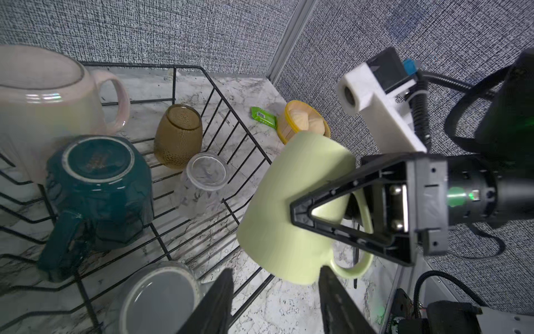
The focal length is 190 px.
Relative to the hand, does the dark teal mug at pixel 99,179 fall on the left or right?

Left.

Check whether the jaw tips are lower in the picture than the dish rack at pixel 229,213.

Yes.

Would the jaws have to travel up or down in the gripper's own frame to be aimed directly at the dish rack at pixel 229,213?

Down.

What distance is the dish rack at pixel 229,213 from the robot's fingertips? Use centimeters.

25.1 centimeters.

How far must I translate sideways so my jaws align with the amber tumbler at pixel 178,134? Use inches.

5.3 inches to the left.

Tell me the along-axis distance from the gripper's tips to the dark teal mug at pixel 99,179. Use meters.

0.069 meters.

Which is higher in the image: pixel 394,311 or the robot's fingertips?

The robot's fingertips.

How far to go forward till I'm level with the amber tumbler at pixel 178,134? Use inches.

7.8 inches.

